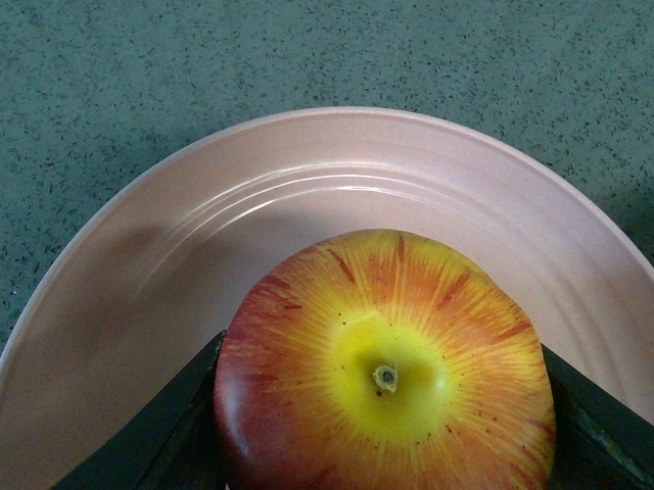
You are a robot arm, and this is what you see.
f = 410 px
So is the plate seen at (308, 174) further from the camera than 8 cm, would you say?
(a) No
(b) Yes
b

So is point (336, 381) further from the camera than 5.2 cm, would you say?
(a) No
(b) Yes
b

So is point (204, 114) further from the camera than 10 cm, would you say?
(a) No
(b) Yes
b

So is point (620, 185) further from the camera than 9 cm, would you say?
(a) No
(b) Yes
b

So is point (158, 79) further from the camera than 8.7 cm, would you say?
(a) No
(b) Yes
b

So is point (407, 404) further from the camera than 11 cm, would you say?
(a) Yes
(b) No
b

